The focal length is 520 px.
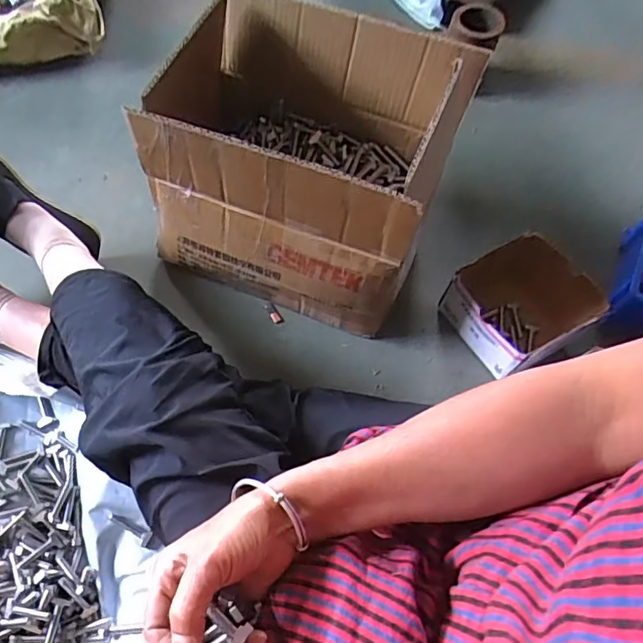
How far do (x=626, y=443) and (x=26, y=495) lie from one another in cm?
62.2

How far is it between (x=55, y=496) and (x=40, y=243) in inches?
12.91

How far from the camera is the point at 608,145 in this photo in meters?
1.04

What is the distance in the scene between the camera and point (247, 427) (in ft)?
1.39

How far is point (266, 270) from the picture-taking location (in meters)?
0.71

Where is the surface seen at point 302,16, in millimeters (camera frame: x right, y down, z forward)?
(-32, -344, 673)

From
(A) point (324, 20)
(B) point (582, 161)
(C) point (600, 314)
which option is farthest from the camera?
(B) point (582, 161)

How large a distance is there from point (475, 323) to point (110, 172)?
2.061ft

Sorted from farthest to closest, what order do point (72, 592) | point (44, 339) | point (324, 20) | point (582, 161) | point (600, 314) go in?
point (582, 161), point (600, 314), point (324, 20), point (44, 339), point (72, 592)

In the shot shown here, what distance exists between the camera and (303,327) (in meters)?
0.77

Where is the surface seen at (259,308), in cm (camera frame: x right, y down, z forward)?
(-9.7, -1.5, 77.6)

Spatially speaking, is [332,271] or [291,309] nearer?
[332,271]

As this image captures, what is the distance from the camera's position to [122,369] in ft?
1.44

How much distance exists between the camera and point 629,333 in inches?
29.92

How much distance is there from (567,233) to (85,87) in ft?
2.78

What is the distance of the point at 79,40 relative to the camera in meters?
0.94

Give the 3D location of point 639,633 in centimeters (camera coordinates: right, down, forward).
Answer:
(10.5, 10.6, 17.7)

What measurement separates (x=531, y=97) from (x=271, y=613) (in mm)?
1014

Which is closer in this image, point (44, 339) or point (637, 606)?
point (637, 606)

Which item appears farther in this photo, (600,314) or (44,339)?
(600,314)

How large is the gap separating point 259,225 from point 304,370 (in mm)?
208

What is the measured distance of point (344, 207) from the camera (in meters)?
0.58

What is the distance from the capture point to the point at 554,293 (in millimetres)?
795
